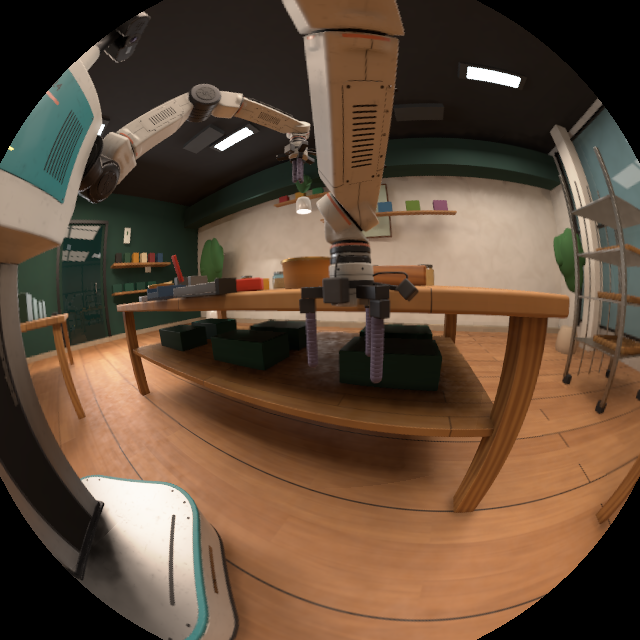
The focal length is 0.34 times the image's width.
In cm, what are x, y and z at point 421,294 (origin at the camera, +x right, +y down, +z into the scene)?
(18.9, -4.8, 36.8)

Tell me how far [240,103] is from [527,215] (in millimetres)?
4460

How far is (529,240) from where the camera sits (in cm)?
226.8

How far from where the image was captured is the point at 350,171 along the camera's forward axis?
204mm

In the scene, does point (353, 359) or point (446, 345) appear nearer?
point (353, 359)

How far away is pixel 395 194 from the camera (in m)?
3.145

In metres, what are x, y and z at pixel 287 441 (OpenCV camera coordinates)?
(-0.163, 0.610, 0.951)

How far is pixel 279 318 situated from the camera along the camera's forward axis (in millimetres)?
4476

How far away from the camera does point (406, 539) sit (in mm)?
375

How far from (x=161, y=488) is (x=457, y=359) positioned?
1.257m

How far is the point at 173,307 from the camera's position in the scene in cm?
70.0

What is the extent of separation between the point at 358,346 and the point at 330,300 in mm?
523

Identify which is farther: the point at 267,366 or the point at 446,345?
the point at 446,345

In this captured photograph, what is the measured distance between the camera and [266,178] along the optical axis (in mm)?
3469

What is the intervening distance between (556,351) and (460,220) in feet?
8.264

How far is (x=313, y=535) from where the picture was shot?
0.436 metres

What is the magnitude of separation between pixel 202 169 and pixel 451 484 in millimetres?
5350

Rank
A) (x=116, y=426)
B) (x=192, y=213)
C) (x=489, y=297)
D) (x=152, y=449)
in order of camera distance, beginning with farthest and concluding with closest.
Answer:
(x=192, y=213)
(x=116, y=426)
(x=152, y=449)
(x=489, y=297)

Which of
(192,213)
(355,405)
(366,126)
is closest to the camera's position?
(366,126)

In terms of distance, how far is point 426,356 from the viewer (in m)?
0.629

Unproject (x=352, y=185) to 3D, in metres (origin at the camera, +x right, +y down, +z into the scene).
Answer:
(0.040, -0.166, 0.227)

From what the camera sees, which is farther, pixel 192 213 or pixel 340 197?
pixel 192 213

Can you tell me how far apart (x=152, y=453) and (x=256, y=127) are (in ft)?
12.891
